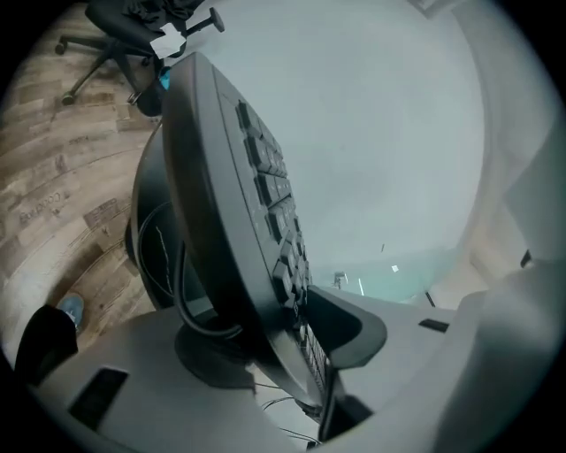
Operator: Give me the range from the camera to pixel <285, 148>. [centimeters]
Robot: 69.0 cm.
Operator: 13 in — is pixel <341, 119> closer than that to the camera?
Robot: No.
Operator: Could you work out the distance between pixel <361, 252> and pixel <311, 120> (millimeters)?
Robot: 1019 mm.
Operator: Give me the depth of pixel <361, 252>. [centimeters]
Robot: 100.9 cm.
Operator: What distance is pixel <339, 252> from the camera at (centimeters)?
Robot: 103.3 cm.
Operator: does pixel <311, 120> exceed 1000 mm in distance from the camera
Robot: No.
